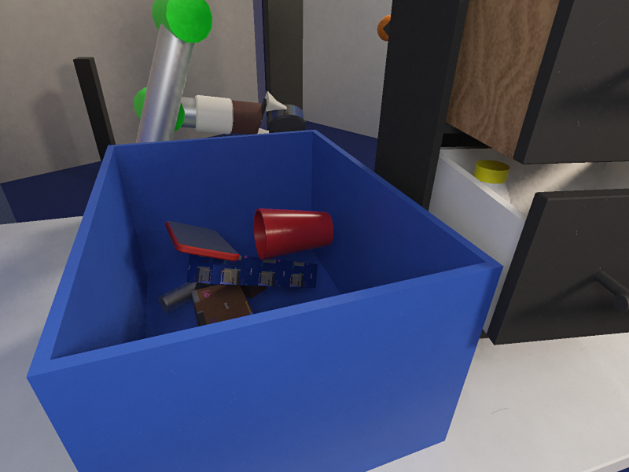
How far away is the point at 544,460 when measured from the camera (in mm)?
372

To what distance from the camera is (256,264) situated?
0.477m

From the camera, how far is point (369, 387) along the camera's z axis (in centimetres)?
29.2

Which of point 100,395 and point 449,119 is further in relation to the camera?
point 449,119

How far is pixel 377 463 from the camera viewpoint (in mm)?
360

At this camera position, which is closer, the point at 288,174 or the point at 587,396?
the point at 587,396

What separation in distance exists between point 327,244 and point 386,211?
11.1cm

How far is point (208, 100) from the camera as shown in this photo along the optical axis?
760 mm

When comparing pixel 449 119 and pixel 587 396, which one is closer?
pixel 449 119

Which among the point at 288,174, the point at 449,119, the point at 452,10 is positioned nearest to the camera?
the point at 452,10

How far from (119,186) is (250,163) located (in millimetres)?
187

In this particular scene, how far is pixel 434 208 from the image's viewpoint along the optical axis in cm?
39.9

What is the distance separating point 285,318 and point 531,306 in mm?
192

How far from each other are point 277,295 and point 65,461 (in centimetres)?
31.0

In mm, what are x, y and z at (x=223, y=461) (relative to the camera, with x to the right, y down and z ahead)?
(-66, 164, 273)

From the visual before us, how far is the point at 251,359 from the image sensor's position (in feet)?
0.764

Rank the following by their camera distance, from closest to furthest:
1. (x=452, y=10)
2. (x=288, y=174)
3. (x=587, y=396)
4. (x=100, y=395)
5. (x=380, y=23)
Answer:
1. (x=100, y=395)
2. (x=452, y=10)
3. (x=587, y=396)
4. (x=288, y=174)
5. (x=380, y=23)

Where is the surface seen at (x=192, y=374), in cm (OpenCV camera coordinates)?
(-7.2, 8.2, 22.1)

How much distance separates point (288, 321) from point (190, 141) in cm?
39.3

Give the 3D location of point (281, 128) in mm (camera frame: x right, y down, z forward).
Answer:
(-75, -242, 842)

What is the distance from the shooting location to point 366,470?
35.8 centimetres

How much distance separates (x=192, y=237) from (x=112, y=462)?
24.4 centimetres

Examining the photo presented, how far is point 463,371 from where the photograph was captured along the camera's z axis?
1.087ft
